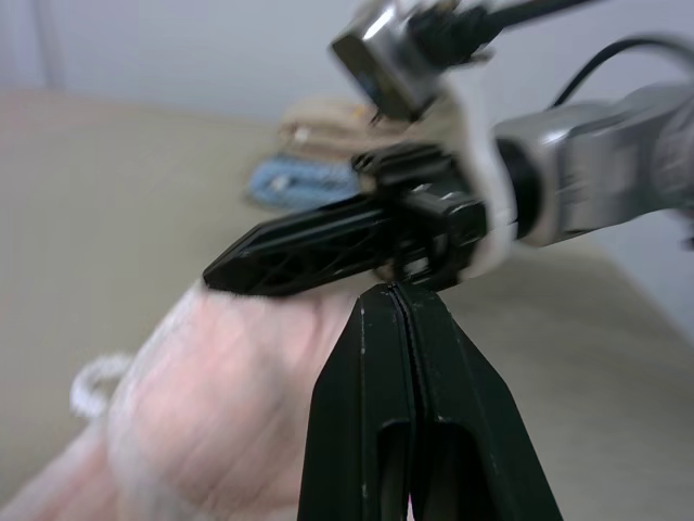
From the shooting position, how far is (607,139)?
0.542ft

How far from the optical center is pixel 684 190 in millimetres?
168

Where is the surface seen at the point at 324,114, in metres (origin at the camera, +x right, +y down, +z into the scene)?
(-0.017, -0.117, 0.338)

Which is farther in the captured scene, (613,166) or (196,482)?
(613,166)

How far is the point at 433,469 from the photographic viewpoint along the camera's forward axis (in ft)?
0.204

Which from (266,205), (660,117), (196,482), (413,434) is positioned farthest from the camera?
(266,205)

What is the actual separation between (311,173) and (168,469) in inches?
10.11

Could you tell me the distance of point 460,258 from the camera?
166mm

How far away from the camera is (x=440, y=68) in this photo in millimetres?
144

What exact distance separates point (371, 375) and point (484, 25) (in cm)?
12.3

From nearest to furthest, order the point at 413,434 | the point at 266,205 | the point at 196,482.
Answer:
the point at 413,434 → the point at 196,482 → the point at 266,205

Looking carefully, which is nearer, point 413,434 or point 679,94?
point 413,434

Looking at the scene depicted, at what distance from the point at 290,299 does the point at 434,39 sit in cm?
10.5

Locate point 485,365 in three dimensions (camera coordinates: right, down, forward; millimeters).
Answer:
(22, 17, 68)

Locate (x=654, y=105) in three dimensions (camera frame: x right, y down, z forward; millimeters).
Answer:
(126, -64, 172)

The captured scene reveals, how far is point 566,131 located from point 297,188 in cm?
21.3

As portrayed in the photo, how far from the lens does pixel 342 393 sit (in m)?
0.063

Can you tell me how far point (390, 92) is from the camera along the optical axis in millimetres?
152

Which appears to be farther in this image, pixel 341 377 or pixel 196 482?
pixel 196 482

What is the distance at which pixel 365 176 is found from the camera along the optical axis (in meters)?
0.165

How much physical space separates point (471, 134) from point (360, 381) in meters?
0.117

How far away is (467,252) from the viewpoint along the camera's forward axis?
164 millimetres

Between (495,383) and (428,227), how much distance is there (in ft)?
0.326
